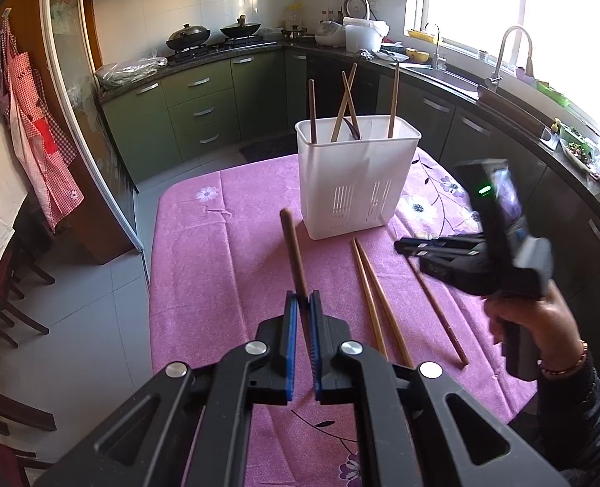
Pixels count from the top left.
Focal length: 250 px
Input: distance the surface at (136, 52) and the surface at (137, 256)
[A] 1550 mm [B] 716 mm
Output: A
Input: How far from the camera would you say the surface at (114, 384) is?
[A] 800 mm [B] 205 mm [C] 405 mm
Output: A
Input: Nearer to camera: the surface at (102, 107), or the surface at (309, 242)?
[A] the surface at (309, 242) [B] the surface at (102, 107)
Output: A
